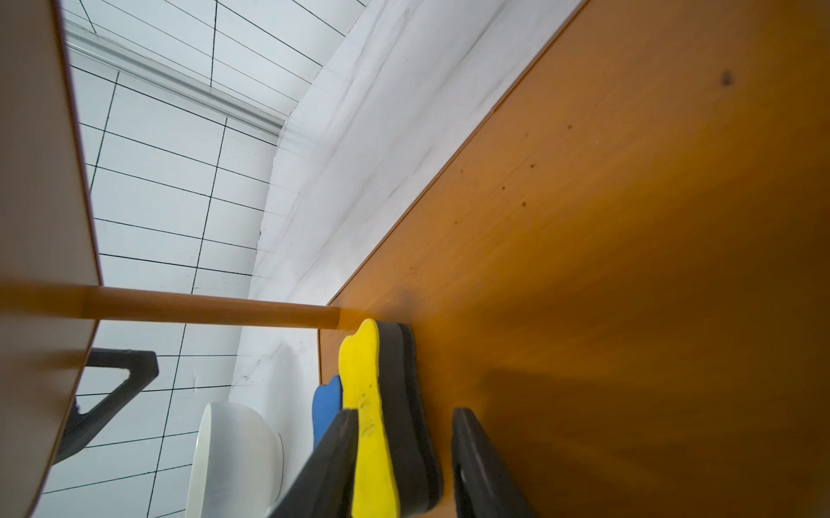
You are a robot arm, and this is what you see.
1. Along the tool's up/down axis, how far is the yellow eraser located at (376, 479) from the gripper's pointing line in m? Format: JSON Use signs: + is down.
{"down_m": 0.024}
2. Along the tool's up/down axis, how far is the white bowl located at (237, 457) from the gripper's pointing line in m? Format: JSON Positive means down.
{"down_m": 0.152}
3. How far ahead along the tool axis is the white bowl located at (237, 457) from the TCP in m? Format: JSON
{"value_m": 0.080}
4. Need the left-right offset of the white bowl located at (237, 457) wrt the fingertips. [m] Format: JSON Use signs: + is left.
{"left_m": 0.136}
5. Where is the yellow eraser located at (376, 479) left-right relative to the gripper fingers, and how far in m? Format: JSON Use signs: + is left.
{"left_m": 0.010}
